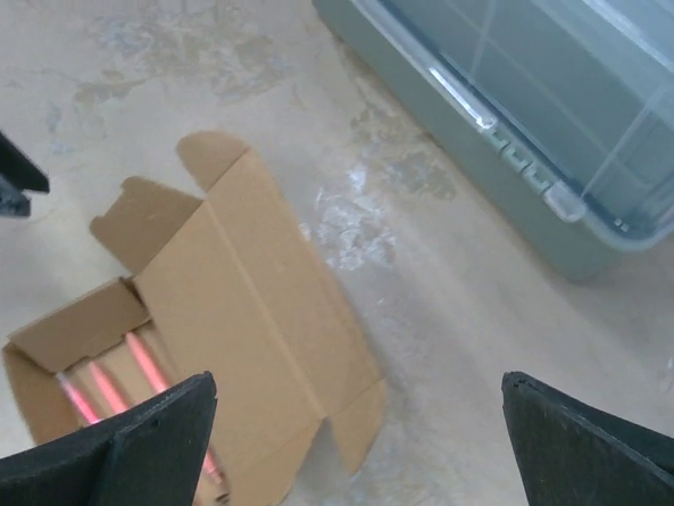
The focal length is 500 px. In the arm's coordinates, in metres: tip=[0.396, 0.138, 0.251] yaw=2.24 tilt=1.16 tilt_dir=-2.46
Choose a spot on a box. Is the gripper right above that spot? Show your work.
Box: at (231, 300)
Going straight down, the gripper lands at: (370, 406)
Gap right in the picture ≈ -0.092 m
Gap up in the picture ≈ 0.072 m
Picture right, in the arm's axes = (cos(yaw), sin(yaw)) = (cos(2.24), sin(2.24)) = (-0.620, 0.784)
Picture up, in the arm's axes = (-sin(yaw), cos(yaw)) = (-0.784, -0.620)
Move = gap right * picture right + gap up * picture up = -0.092 * (-0.620, 0.784) + 0.072 * (-0.784, -0.620) = (0.001, -0.117) m
Goal = tip + move = (0.396, 0.138) + (0.001, -0.117) = (0.397, 0.021) m
Distance to move = sqrt(0.001^2 + (-0.117)^2) = 0.117 m
Lined up (within 0.02 m)? 0.117 >= 0.02, so no
